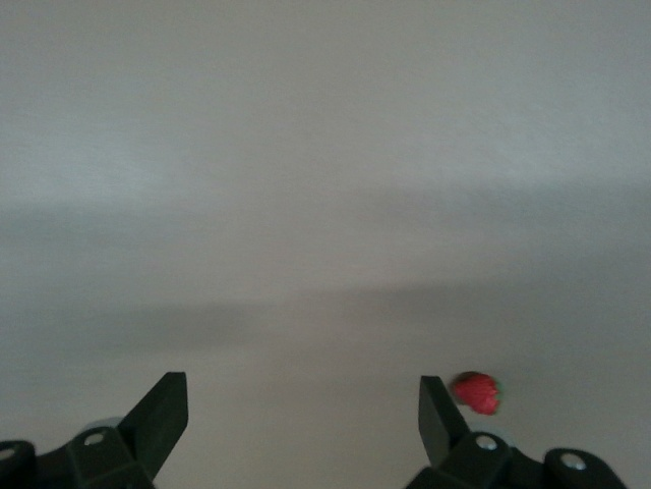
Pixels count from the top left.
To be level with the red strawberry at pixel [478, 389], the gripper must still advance 14.6 cm.
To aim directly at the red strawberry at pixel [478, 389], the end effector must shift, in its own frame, down.
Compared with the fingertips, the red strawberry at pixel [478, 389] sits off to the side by 13.0 cm right.
